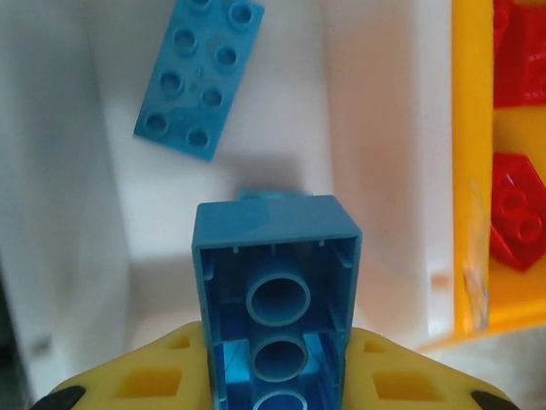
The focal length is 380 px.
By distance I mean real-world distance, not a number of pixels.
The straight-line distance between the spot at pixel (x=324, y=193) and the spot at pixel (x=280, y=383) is 0.107 m.
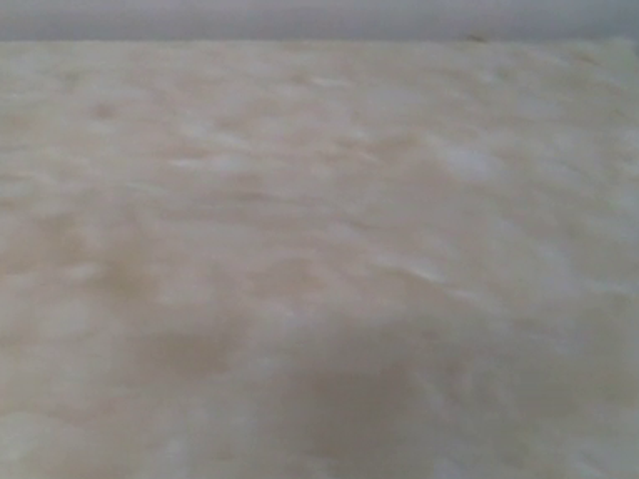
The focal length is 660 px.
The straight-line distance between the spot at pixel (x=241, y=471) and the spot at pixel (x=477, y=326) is 0.134 m.
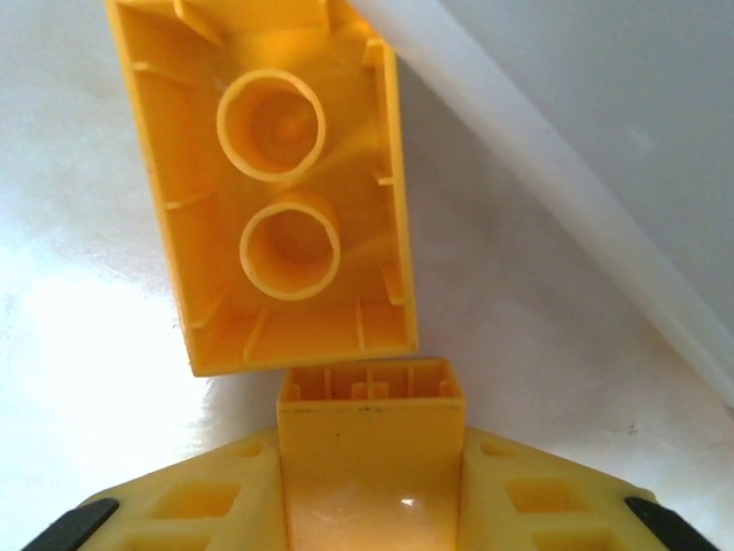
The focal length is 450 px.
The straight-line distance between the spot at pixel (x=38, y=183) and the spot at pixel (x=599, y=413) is 0.116 m.
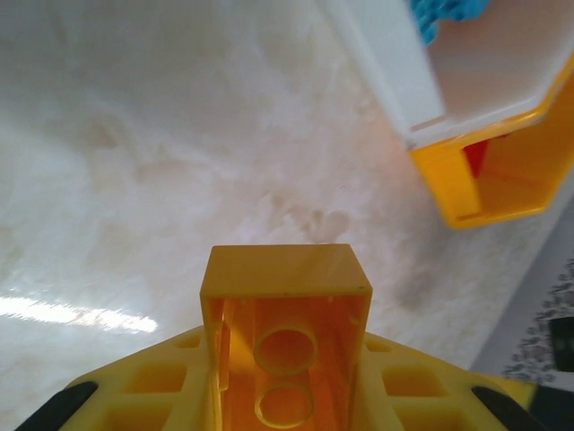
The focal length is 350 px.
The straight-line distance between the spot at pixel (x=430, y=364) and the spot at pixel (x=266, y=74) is 0.140 m.
